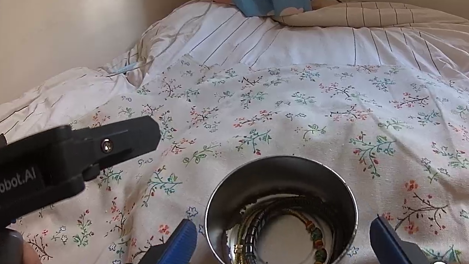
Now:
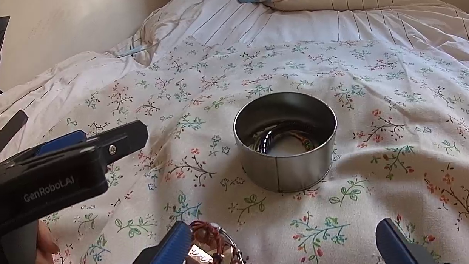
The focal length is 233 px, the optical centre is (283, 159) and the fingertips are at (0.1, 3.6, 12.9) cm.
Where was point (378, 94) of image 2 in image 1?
[414, 155]
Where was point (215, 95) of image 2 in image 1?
[200, 140]
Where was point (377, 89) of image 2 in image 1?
[410, 144]
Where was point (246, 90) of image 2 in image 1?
[238, 137]
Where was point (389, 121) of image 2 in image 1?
[428, 202]
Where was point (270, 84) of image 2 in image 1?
[269, 128]
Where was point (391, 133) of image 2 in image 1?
[430, 222]
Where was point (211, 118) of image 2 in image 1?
[189, 177]
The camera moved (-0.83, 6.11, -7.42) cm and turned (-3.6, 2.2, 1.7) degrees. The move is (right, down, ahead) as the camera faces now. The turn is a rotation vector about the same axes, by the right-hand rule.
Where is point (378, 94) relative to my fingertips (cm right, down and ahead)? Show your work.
Same point in image 1: (414, 155)
Lens distortion: too large to triangulate
Depth: about 26.3 cm
Right of the camera: about 11.8 cm
Down from the camera: about -8.0 cm
Offset = (right, down, depth) - fingertips = (11.8, -8.0, 26.3) - (0.1, 3.6, 12.9) = (11.7, -11.6, 13.4) cm
Between the fingers? no
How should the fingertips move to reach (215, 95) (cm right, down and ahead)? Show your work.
Same point in image 1: (200, 140)
Lens distortion: too large to triangulate
Depth: about 33.6 cm
Right of the camera: about -10.3 cm
Down from the camera: about -9.8 cm
Offset = (right, down, depth) - fingertips = (-10.3, -9.8, 33.6) - (0.1, 3.6, 12.9) = (-10.4, -13.4, 20.7) cm
Between the fingers? no
